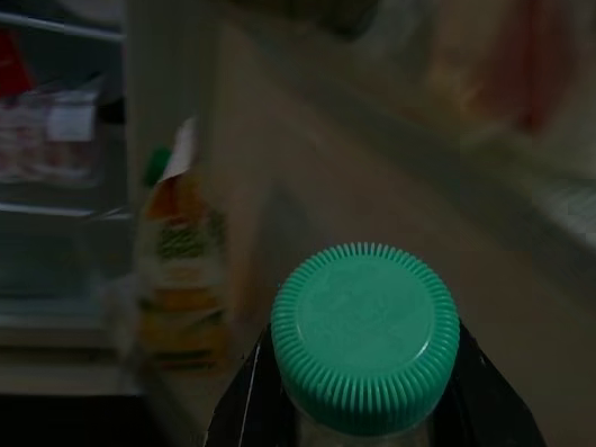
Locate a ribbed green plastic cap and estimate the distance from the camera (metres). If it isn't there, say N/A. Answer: 363,336, 0.070 m
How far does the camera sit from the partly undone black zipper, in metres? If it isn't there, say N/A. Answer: N/A
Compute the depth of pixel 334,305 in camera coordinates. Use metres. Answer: ~0.073 m
